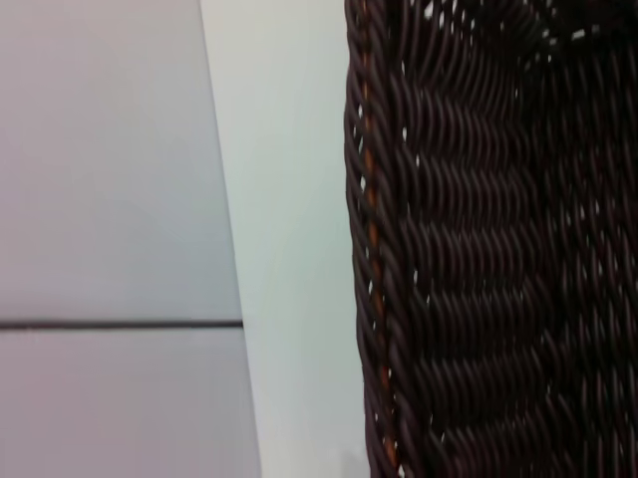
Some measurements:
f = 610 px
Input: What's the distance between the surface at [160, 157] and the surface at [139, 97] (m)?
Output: 0.034
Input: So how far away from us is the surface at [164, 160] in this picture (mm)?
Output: 333
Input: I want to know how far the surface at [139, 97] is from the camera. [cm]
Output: 32.9
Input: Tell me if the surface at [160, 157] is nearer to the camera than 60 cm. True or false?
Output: True.
